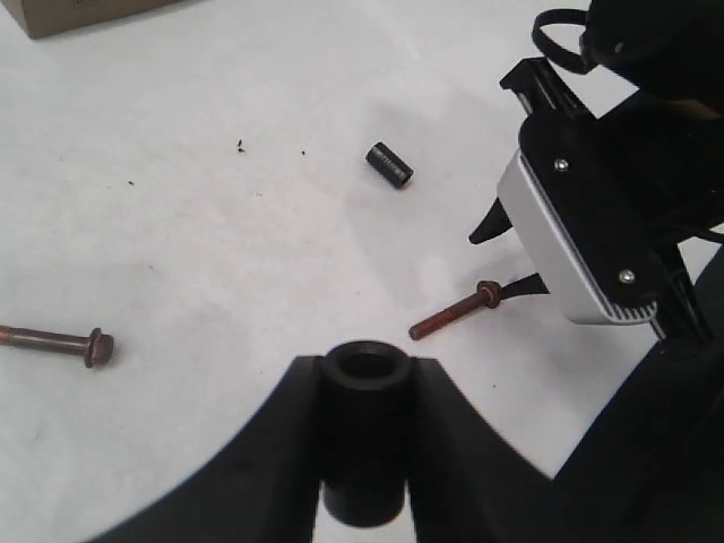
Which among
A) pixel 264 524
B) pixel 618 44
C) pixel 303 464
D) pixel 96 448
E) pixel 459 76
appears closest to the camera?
pixel 264 524

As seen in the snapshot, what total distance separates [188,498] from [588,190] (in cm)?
18.7

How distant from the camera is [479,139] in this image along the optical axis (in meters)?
0.456

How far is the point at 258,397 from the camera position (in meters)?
0.298

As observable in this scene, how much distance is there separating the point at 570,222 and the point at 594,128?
4.3 centimetres

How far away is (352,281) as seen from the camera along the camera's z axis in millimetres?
352

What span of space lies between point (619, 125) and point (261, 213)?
214 millimetres

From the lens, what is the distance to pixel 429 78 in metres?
0.476

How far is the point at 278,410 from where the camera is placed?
0.300 ft

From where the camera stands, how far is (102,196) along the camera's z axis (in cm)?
32.8

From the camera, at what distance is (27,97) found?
1.133ft

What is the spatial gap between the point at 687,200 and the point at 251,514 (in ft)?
0.661

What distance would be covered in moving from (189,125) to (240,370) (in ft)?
0.563

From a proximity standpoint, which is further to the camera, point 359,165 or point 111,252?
point 359,165

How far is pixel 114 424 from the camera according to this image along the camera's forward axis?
0.271 meters

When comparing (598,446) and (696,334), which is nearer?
(696,334)

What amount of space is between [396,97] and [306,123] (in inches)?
3.43

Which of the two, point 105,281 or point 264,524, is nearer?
point 264,524

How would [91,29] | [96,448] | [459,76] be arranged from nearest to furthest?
[96,448] → [91,29] → [459,76]

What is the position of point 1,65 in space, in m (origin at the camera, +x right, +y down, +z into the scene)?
(-0.225, -0.114, 0.351)

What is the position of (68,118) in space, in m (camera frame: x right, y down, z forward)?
(-0.181, -0.080, 0.347)

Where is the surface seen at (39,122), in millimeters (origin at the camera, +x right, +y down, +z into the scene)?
(-195, -75, 339)

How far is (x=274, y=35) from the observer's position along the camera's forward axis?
1.452 ft
